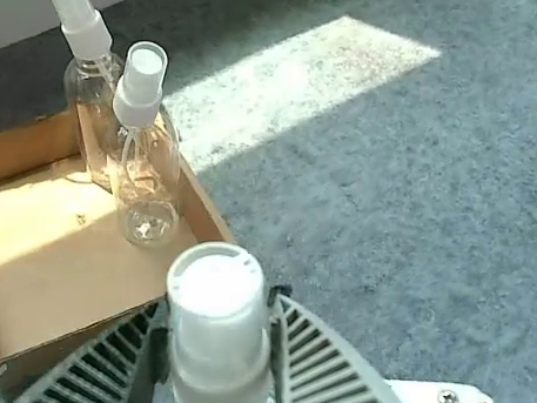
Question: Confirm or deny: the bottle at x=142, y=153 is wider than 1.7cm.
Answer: Yes

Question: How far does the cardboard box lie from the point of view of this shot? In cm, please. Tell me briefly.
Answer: 33.5cm.

